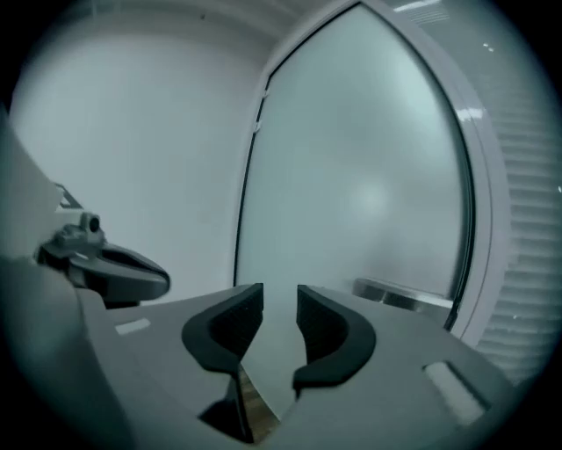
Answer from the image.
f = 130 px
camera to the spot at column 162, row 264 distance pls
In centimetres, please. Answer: Around 63.4 centimetres.
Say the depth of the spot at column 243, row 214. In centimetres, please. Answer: Around 74.3 centimetres.
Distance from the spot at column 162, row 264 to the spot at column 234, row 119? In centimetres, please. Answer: Around 104.2 centimetres.
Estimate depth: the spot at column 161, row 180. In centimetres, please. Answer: Around 59.6 centimetres.
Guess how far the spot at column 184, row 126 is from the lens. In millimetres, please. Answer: Around 607 millimetres.
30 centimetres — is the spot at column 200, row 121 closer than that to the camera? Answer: No.
